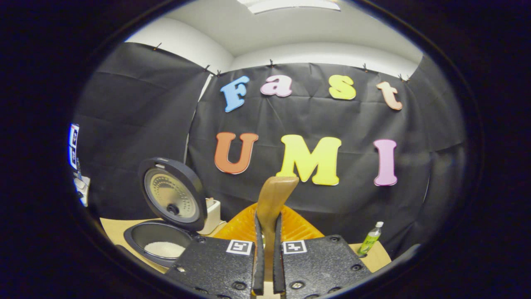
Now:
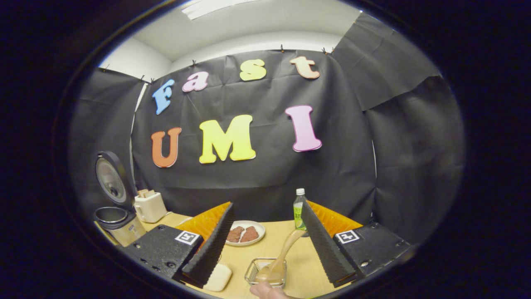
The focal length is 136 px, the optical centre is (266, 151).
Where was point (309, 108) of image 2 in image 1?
[394, 143]
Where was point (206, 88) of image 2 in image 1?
[291, 96]
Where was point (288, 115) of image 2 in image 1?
[375, 147]
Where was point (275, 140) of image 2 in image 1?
[360, 170]
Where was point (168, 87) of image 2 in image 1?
[241, 84]
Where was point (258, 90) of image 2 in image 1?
[347, 112]
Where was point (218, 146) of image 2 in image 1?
[301, 166]
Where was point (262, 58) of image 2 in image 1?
[349, 75]
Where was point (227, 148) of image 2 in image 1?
[311, 169]
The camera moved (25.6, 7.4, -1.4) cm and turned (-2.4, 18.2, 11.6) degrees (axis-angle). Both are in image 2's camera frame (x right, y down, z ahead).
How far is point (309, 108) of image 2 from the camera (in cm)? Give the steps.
Same point in image 1: (394, 143)
Lens distortion: too large to triangulate
Depth ≈ 73.7 cm
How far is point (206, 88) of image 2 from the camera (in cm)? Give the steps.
Same point in image 1: (291, 96)
Lens distortion: too large to triangulate
Depth ≈ 82.1 cm
